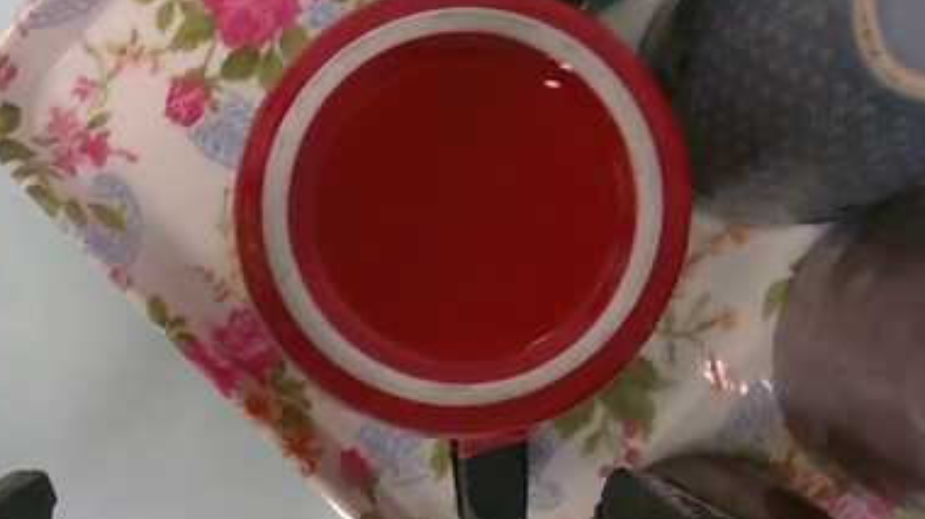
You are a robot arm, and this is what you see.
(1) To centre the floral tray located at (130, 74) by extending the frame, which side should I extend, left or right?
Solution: left
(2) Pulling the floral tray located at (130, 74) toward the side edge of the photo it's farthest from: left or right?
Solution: right
